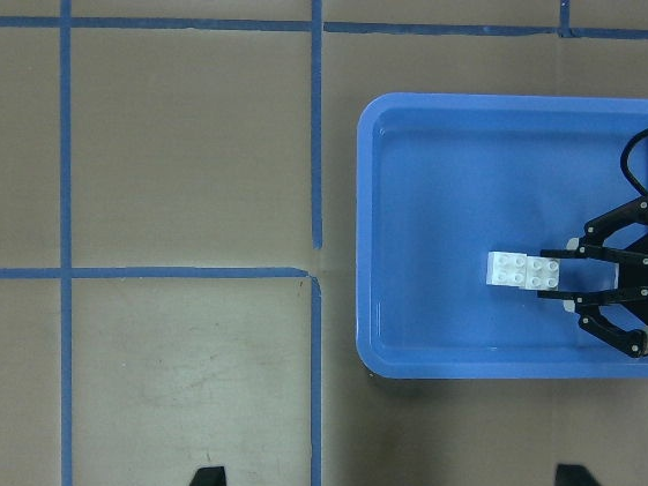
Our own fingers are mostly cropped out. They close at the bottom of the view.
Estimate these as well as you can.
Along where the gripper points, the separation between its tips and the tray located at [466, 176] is 38.7 centimetres.
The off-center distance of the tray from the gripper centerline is 9.8 centimetres right.
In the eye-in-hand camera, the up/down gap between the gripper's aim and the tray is 11.7 centimetres up.
